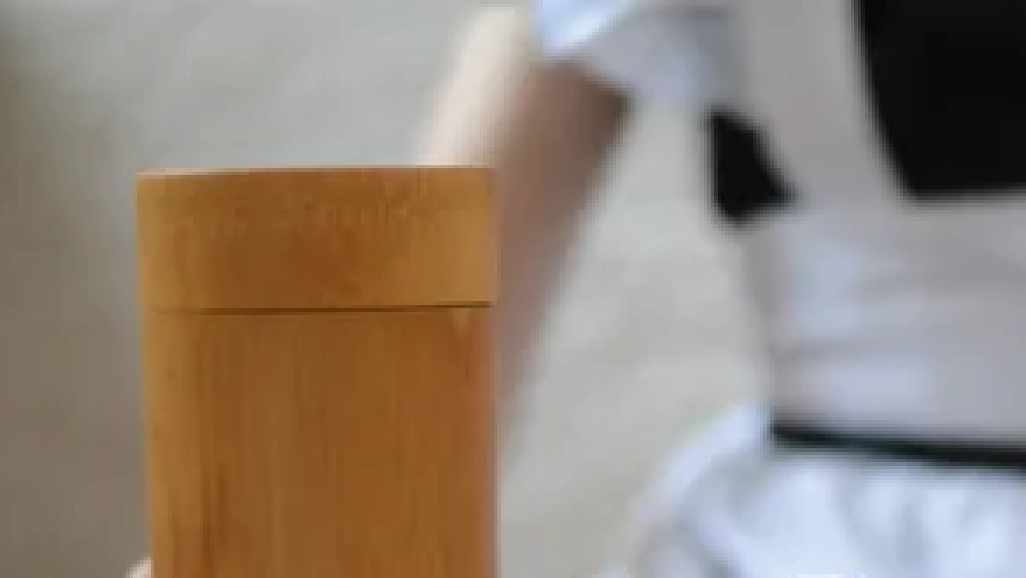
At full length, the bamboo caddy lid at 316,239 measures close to 3.2 in.
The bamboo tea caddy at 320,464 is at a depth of 41.8 in.
